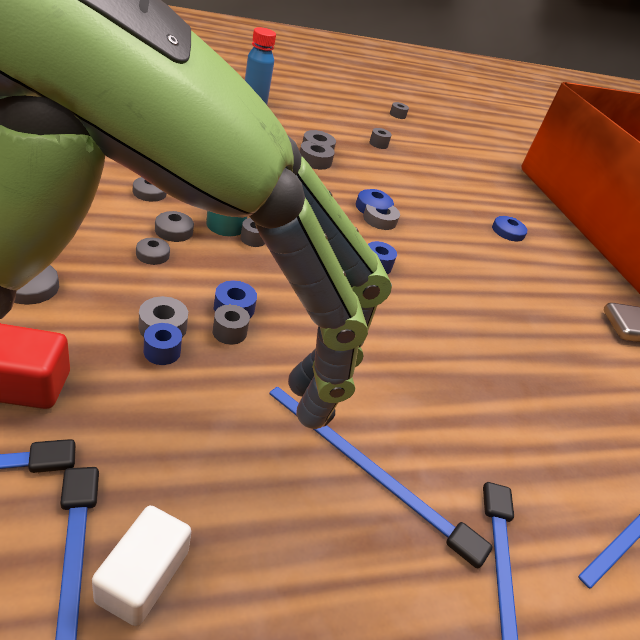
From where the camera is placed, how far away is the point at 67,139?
0.422ft

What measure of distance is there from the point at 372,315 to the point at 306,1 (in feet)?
4.862

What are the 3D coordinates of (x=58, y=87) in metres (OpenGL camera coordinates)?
(-0.055, 0.049, -0.123)

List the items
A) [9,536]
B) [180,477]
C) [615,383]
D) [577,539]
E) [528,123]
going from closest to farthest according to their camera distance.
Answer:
[9,536] < [180,477] < [577,539] < [615,383] < [528,123]

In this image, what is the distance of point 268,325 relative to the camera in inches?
19.62

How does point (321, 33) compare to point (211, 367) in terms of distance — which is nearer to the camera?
point (211, 367)

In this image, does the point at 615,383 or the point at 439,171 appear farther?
the point at 439,171

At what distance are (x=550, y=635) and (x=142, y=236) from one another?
1.491ft

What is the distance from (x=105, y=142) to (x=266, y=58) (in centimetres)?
70.7

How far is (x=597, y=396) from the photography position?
523mm

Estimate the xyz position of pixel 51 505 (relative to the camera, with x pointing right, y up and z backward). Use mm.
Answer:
(-158, -109, -343)

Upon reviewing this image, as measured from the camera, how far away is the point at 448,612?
0.348m

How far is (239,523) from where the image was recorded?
1.183ft

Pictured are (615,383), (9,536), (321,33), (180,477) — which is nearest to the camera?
(9,536)

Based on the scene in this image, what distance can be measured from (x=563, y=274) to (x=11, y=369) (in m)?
0.568

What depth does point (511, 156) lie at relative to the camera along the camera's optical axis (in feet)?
2.948

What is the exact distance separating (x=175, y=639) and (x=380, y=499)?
6.07 inches

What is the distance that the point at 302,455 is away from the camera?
1.338 feet

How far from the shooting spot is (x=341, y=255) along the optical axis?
198 millimetres

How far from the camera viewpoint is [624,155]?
0.686 meters

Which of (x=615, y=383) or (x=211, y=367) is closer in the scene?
(x=211, y=367)

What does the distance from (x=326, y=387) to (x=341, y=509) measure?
0.193 meters

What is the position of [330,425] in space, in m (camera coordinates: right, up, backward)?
(0.008, -0.078, -0.433)
